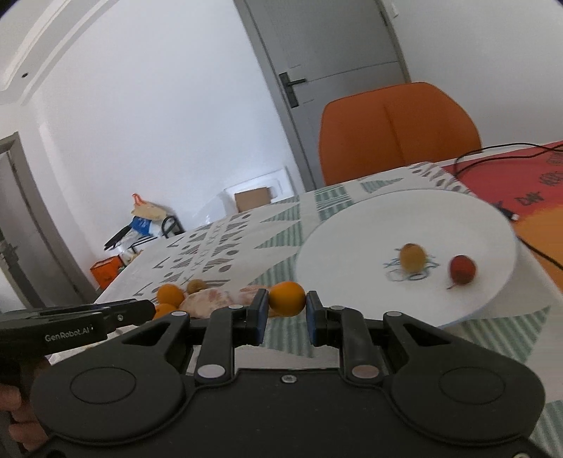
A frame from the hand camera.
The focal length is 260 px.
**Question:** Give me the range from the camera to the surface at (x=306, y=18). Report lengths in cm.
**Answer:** The depth is 121.7 cm.

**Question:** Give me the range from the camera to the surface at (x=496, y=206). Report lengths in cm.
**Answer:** The depth is 26.3 cm.

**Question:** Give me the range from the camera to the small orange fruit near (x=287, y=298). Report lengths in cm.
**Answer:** The depth is 12.6 cm.

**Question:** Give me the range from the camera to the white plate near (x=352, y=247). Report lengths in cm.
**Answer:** The depth is 27.8 cm.

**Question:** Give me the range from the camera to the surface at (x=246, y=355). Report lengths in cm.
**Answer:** The depth is 21.1 cm.

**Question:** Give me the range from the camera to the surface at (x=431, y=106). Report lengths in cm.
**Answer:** The depth is 61.3 cm.

